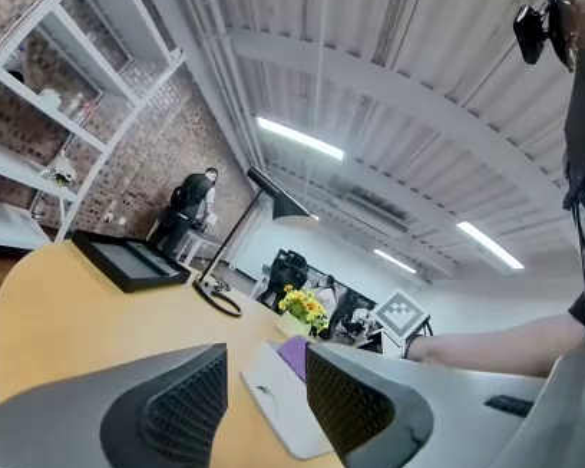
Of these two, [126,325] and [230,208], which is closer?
[126,325]

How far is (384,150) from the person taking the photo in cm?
282.3

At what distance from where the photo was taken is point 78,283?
28.1cm

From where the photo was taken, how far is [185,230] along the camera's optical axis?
2.599 meters

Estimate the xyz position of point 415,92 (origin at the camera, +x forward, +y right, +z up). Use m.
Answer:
(1.651, 1.140, 1.273)

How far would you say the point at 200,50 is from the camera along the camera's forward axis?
6.539ft

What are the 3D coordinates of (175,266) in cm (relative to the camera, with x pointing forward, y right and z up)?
(67.2, -39.6, -11.2)

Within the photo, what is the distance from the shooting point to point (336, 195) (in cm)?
474.1

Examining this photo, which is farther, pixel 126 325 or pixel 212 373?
pixel 126 325

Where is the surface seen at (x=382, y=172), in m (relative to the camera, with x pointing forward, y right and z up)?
(3.343, 1.456, 0.977)

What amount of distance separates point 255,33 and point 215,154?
2.114 metres

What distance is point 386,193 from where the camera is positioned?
3.349 m

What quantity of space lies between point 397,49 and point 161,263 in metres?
2.371

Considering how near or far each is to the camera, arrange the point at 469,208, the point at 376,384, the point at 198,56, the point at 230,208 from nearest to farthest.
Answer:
the point at 376,384 < the point at 198,56 < the point at 469,208 < the point at 230,208

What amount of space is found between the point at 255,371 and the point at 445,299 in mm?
5605

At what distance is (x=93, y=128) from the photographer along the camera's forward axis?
1431 millimetres

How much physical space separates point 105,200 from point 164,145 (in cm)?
101.1

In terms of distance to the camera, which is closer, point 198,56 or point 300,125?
point 198,56

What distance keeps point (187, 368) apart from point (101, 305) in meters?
0.365

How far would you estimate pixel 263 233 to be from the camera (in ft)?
18.510

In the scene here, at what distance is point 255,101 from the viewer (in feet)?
10.151

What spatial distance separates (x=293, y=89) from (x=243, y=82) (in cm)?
84.9

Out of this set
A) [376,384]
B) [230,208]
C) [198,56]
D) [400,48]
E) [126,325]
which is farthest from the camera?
[230,208]
